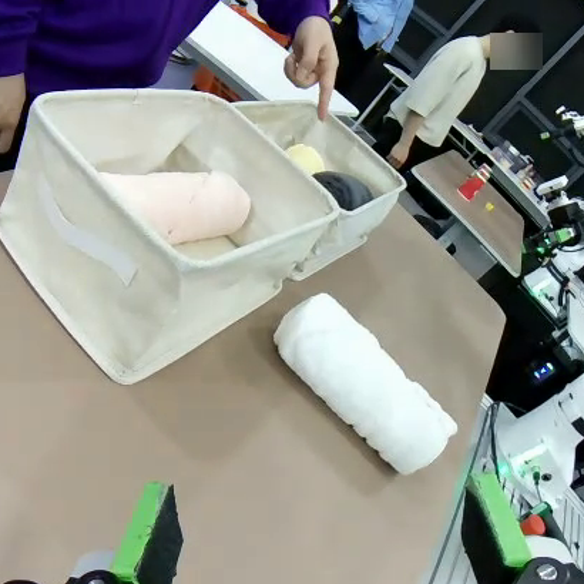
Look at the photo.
how wide is the white towel at (x=325, y=346), more than 5 centimeters? True or false? -> true
Looking at this picture, how long is the white towel at (x=325, y=346)? -> approx. 20.8 centimeters
